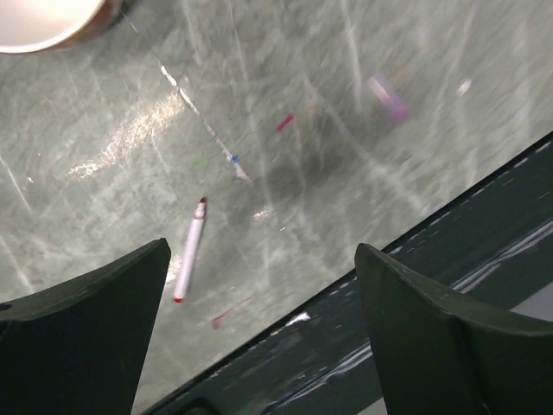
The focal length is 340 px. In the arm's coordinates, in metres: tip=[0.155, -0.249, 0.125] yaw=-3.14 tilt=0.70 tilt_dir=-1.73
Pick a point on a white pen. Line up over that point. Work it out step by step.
White pen: pixel (191, 246)
Spot straight below the gripper: (248, 204)
Gap right in the picture: about -0.044 m
Gap up in the picture: about -0.031 m
Picture right, in the arm's axes = (cos(yaw), sin(yaw)) = (cos(-3.14), sin(-3.14)) = (-1.000, -0.002)
Picture up, in the arm's axes = (-sin(yaw), cos(yaw)) = (0.002, -1.000)
Move = gap right * picture right + gap up * picture up = -0.044 * (-1.000, -0.002) + (-0.031) * (0.002, -1.000) = (0.044, 0.031) m
Goal = tip + move = (0.155, -0.249) + (0.044, 0.031) = (0.199, -0.218) m
Distance to move = sqrt(0.044^2 + 0.031^2) = 0.054 m
Lined up before moving (within 0.02 m)? 0.054 >= 0.02, so no
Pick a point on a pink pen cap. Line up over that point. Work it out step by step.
Pink pen cap: pixel (398, 111)
Spot straight below the gripper: (248, 204)
Gap right in the picture: about 0.112 m
Gap up in the picture: about 0.071 m
Picture right, in the arm's axes = (cos(yaw), sin(yaw)) = (cos(-3.14), sin(-3.14)) = (-1.000, -0.002)
Picture up, in the arm's axes = (-sin(yaw), cos(yaw)) = (0.002, -1.000)
Move = gap right * picture right + gap up * picture up = 0.112 * (-1.000, -0.002) + 0.071 * (0.002, -1.000) = (-0.112, -0.071) m
Goal = tip + move = (0.155, -0.249) + (-0.112, -0.071) = (0.043, -0.320) m
Distance to move = sqrt((-0.112)^2 + (-0.071)^2) = 0.133 m
Lined up before moving (within 0.02 m)? 0.133 >= 0.02, so no
